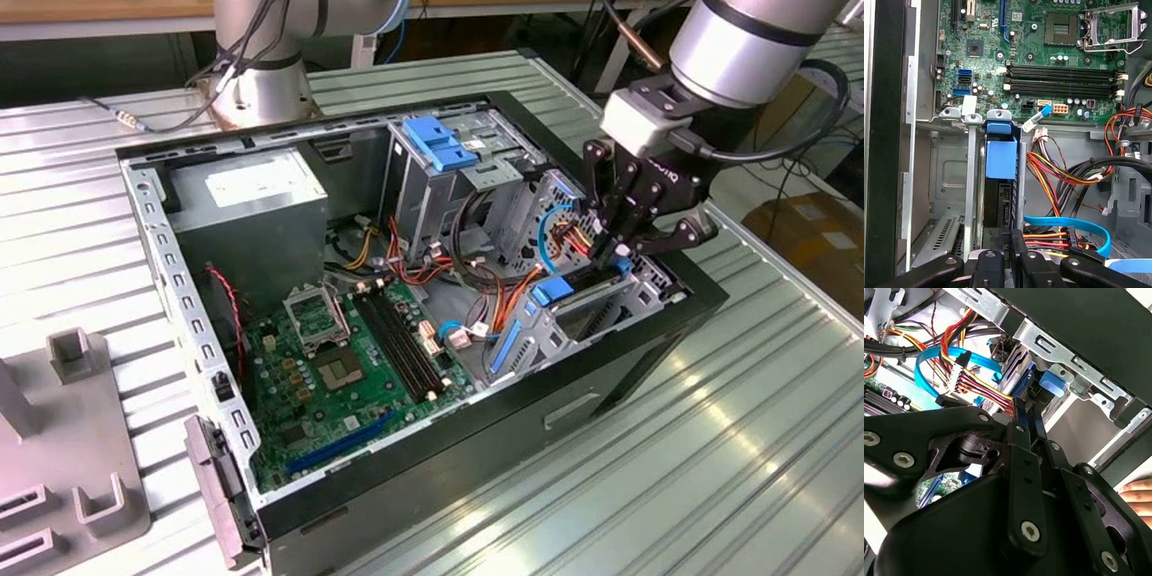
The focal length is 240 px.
### Estimate depth: the empty processor socket at (1061, 29). In centimeters, please.
approximately 31.1 centimetres

### From where this photo was taken, how far away is the green motherboard at (1038, 54) in centimeters?
approximately 30.9 centimetres

### Tell me the distance from the camera to the blue rail at (1002, 157). In centimeters, please.
approximately 16.6 centimetres

